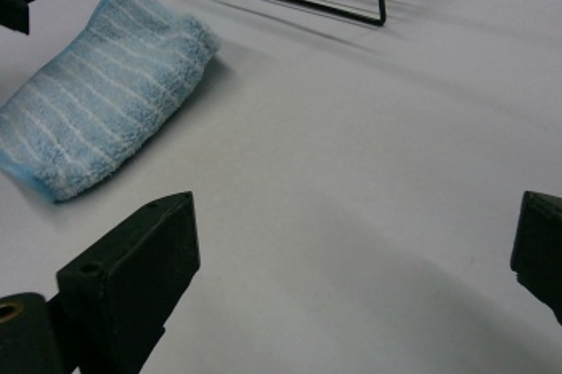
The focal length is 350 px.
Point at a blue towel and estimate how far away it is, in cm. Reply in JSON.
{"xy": [98, 98], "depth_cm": 23.6}
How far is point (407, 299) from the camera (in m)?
0.134
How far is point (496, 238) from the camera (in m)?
0.140
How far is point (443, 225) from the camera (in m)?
0.149
